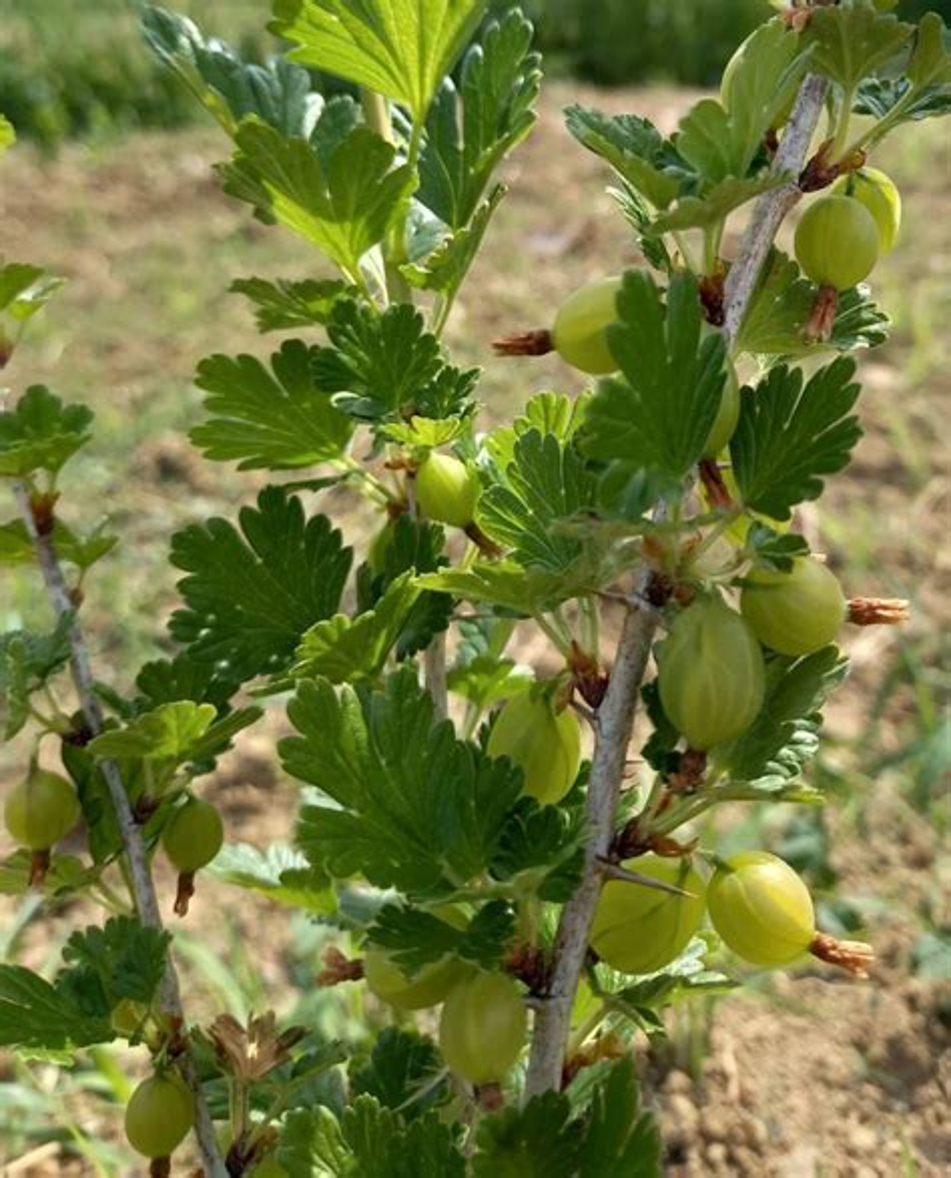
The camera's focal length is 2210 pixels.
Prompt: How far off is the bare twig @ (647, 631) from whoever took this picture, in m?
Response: Around 0.302 meters

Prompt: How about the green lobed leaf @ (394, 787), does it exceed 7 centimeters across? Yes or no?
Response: No

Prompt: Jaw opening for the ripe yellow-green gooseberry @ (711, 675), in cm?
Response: Around 1.4 centimeters

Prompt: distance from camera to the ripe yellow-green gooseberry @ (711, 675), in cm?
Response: Around 28.3 centimeters

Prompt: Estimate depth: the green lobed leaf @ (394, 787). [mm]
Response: Around 306 millimeters

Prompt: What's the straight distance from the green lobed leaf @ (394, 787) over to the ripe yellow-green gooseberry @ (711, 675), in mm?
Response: Around 50 millimeters

